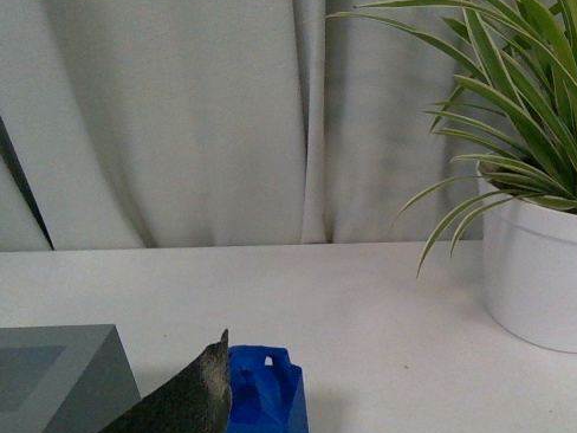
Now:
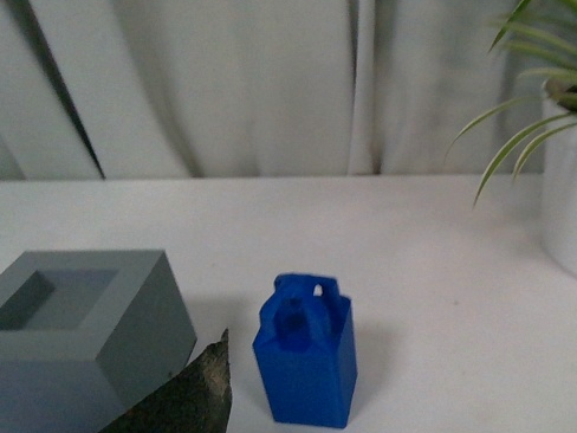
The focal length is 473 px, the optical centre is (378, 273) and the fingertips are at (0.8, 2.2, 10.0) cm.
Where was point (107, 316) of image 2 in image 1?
[51, 395]
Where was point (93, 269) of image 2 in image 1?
[38, 345]
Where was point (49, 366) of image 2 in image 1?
out of view
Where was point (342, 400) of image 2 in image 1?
out of view
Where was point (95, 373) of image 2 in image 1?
out of view
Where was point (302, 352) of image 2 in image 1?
[252, 424]
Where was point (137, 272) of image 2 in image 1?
[85, 348]
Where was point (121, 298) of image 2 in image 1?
[67, 376]
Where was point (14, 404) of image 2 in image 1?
out of view
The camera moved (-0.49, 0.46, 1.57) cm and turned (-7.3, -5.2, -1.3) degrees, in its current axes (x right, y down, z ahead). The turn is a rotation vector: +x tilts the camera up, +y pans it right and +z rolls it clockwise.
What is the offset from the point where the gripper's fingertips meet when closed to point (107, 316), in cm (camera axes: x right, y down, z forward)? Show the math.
In image 1: (51, 395)
Lens distortion: small
Without the rotation = (51, 395) rotated by (7.3, 5.2, 1.3) degrees = (115, 321)
Disparity in x = 115 − 107 = 8 px, too small to triangulate
Depth ≈ 24.4 cm
Right of the camera ≈ -14.2 cm
Down from the camera ≈ 2.3 cm
Offset = (right, down, depth) − fingertips = (-14.2, 2.3, 24.4) − (0.8, 2.2, 10.0) = (-15.0, 0.1, 14.4) cm
Would closing now pinch that exact spot? no
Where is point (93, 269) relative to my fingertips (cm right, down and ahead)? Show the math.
In image 1: (38, 345)
Lens distortion: small
Without the rotation = (38, 345) rotated by (7.3, 5.2, 1.3) degrees = (101, 275)
Disparity in x = 101 − 93 = 8 px, too small to triangulate
Depth ≈ 27.6 cm
Right of the camera ≈ -16.8 cm
Down from the camera ≈ -0.2 cm
Offset = (right, down, depth) − fingertips = (-16.8, -0.2, 27.6) − (0.8, 2.2, 10.0) = (-17.6, -2.4, 17.6) cm
Would closing now pinch that exact spot? no
